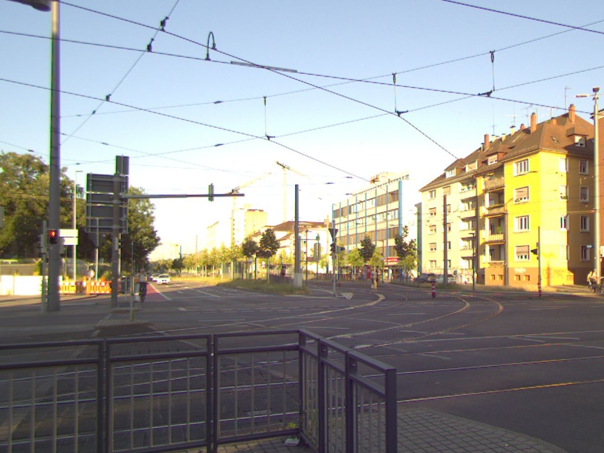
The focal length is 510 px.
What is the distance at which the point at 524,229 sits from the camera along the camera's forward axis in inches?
2220

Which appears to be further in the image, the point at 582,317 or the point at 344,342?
the point at 582,317

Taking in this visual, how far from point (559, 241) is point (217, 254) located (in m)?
47.8

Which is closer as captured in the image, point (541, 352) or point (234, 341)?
point (541, 352)

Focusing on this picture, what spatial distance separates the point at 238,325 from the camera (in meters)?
14.0

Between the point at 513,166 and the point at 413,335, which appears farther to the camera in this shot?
the point at 513,166

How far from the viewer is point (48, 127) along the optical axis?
78.0 ft

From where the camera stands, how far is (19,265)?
4322 centimetres

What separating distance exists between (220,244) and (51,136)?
54675mm

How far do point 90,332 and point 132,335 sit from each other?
4.77ft

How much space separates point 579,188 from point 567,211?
132 inches

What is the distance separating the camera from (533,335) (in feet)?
35.8

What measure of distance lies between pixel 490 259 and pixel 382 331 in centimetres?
5452

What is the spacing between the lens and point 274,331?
12378mm

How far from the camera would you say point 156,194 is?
2628cm

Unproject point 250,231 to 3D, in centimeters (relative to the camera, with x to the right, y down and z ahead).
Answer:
(-576, 67, 5916)

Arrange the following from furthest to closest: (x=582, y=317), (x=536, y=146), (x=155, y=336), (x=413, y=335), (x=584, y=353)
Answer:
(x=536, y=146), (x=582, y=317), (x=155, y=336), (x=413, y=335), (x=584, y=353)

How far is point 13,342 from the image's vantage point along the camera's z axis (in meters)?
11.2

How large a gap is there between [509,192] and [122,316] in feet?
173

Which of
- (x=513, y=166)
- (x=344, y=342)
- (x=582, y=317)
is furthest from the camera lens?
(x=513, y=166)

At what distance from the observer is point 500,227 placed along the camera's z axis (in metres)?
64.2

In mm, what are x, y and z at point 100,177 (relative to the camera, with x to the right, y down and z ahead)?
(-9652, -2237, 25916)

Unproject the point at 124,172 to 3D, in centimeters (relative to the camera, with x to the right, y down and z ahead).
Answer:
(-868, -253, 2627)
